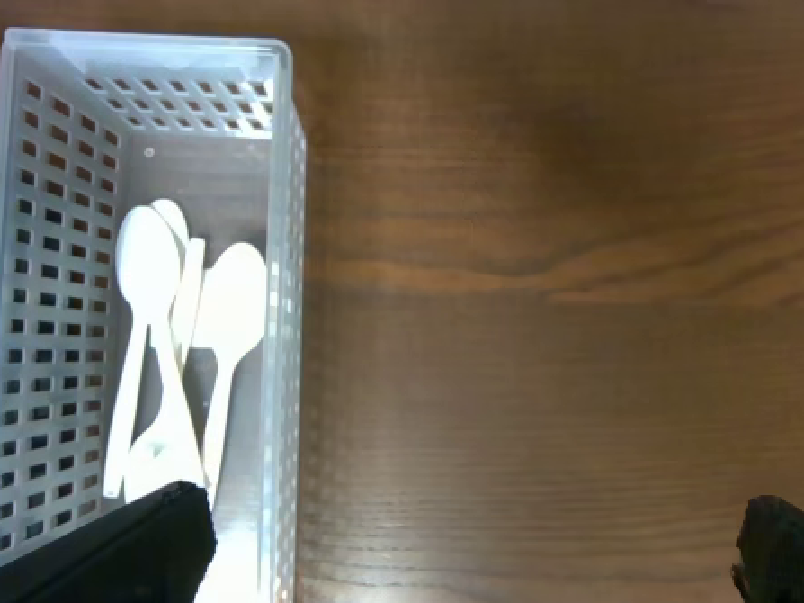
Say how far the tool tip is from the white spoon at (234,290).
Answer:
Around 277 mm.
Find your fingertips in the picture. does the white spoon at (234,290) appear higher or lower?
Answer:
Higher.
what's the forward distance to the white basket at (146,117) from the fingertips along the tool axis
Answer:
Around 265 mm.
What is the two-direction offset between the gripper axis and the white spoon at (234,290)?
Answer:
Left by 136 mm; down by 51 mm.
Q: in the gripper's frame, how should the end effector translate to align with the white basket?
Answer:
Left by 181 mm; up by 41 mm.
